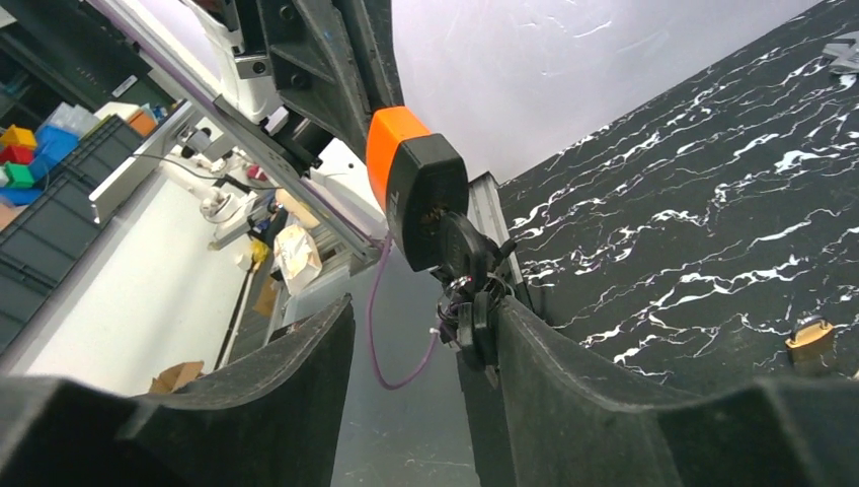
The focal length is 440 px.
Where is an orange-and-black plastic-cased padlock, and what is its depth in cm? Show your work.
Pixel: (809, 342)
Edges: (787, 346), (833, 344)
Size in pixels = √((833 − 787)² + (346 − 344)²) = 46 px
True size ≈ 4.0 cm
Distance = focal length × true size / size in pixels = 440 × 4.0 / 46 = 38.3 cm
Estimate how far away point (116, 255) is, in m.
2.271
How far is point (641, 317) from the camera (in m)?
0.505
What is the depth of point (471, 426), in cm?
54.1
